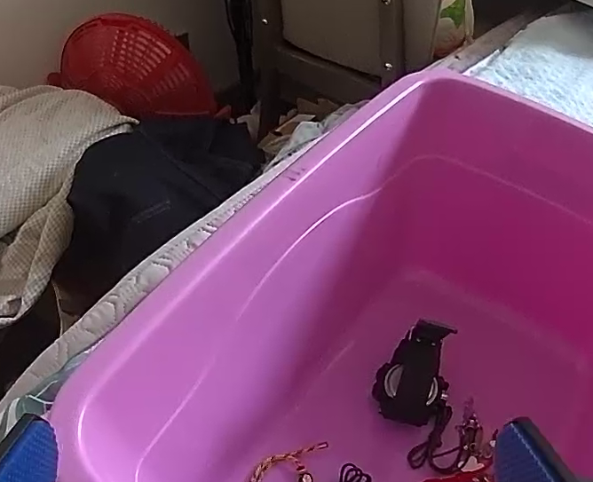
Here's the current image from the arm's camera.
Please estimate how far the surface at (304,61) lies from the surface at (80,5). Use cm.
~52.5 centimetres

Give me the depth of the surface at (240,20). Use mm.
Around 1156 millimetres.

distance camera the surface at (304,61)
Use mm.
Close to 1027 millimetres.

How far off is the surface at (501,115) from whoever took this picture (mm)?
Somewhere near 364 millimetres.

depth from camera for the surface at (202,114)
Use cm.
I'd estimate 99.9 centimetres.

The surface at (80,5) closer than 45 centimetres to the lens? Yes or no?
No.

